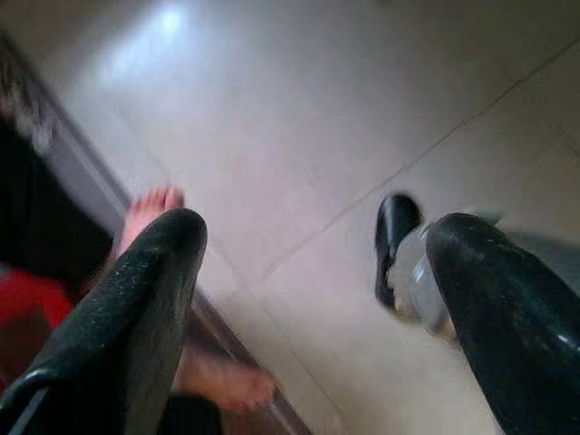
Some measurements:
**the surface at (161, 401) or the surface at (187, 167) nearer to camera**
the surface at (161, 401)

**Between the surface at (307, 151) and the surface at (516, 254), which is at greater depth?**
the surface at (307, 151)

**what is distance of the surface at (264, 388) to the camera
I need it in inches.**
24 inches

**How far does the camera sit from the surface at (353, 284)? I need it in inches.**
25 inches

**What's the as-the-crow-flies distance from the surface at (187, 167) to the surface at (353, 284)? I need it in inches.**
14 inches

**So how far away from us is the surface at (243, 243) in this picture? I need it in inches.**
26 inches

